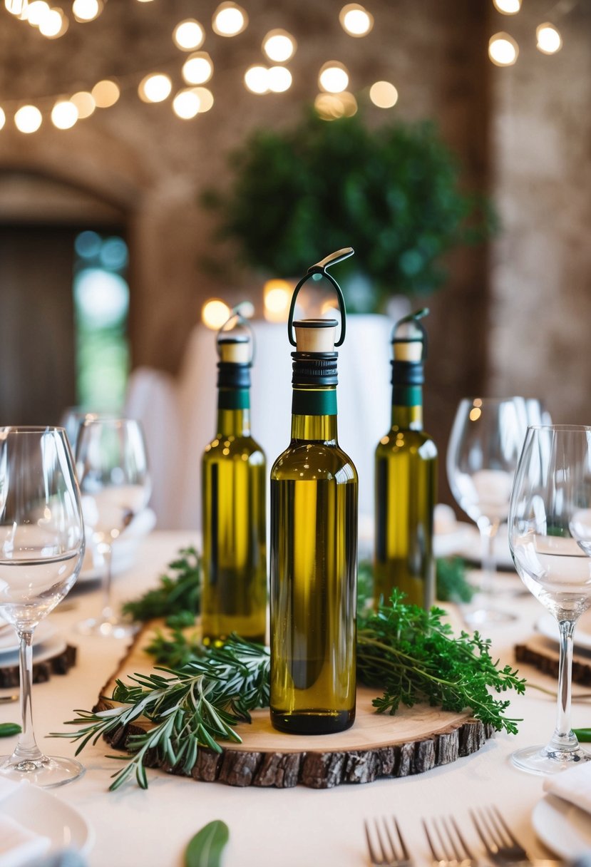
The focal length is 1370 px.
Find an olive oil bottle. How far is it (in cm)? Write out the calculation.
Position in the image: (312, 542)
Edges: (312, 734), (316, 265)
Size in the image = √((316 - 312)² + (734 - 265)²) = 469 px
Real size ≈ 29.5 cm
Distance from the camera = focal length × real size / size in the image = 1370 × 29.5 / 469 = 86.2 cm
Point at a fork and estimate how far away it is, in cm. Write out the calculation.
Position in the image: (498, 838)
Edges: (474, 811), (517, 862)
Size in the image = √((517 - 474)² + (862 - 811)²) = 67 px
Real size ≈ 3.7 cm
Distance from the camera = focal length × real size / size in the image = 1370 × 3.7 / 67 = 75.7 cm
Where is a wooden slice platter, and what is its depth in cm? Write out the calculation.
Position in the image: (321, 753)
Edges: (99, 707), (477, 749)
Size in the image = √((477 - 99)² + (749 - 707)²) = 380 px
Real size ≈ 23.0 cm
Distance from the camera = focal length × real size / size in the image = 1370 × 23.0 / 380 = 82.9 cm
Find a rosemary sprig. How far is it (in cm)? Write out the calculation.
Position in the image: (181, 709)
Edges: (77, 753), (268, 669)
Size in the image = √((268 - 77)² + (753 - 669)²) = 209 px
Real size ≈ 13.1 cm
Distance from the camera = focal length × real size / size in the image = 1370 × 13.1 / 209 = 85.9 cm
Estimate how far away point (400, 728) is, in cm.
85.7
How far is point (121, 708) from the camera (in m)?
0.85
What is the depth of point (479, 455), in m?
1.22
